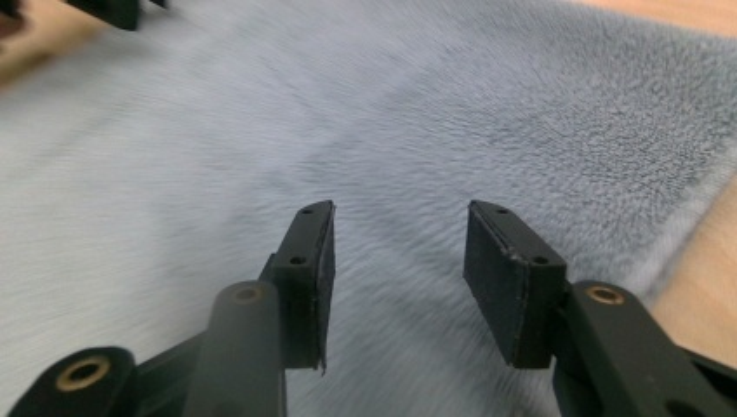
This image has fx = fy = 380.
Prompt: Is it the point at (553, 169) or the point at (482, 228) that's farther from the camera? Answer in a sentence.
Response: My answer is the point at (553, 169).

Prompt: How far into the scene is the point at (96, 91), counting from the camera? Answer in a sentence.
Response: It's 26.0 cm away.

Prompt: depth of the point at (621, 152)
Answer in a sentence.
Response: I'd estimate 14.9 cm.

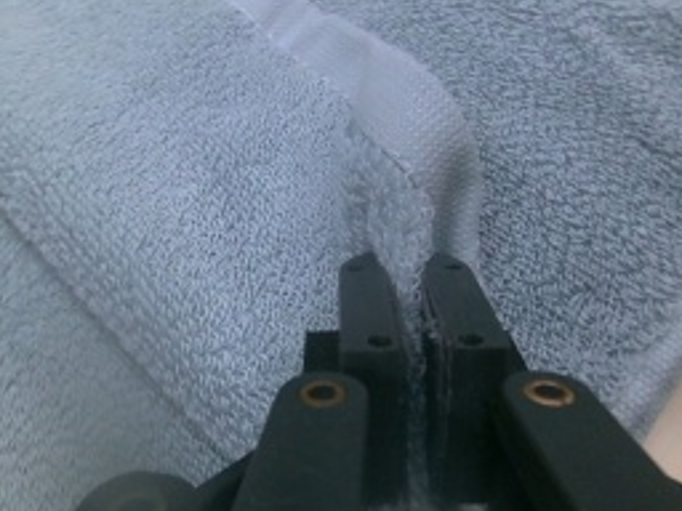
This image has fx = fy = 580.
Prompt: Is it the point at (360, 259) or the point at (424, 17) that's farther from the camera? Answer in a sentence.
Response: My answer is the point at (424, 17).

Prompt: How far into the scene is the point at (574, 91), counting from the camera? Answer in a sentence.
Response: It's 15.7 cm away.

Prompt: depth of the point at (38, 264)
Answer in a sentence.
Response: I'd estimate 15.8 cm.

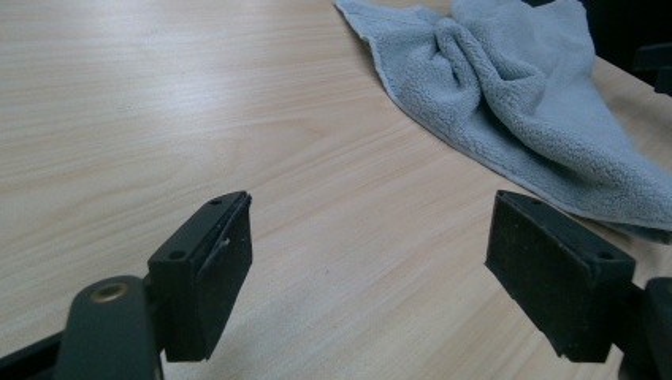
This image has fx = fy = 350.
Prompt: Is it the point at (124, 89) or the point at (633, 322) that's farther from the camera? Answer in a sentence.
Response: My answer is the point at (124, 89).

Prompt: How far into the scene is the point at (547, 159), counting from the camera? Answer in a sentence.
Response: It's 26.3 cm away.

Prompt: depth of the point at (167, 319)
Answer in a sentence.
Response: I'd estimate 6.6 cm.

